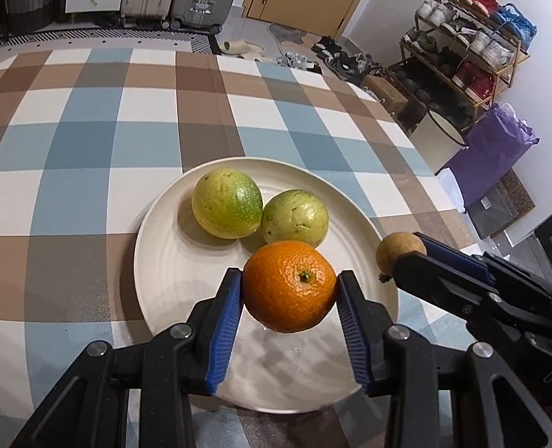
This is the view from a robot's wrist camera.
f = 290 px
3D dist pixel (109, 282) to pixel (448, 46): 1946 mm
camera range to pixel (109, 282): 173 mm
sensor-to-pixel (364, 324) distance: 89 mm
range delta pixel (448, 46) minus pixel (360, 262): 1021 mm
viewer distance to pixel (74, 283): 161 mm
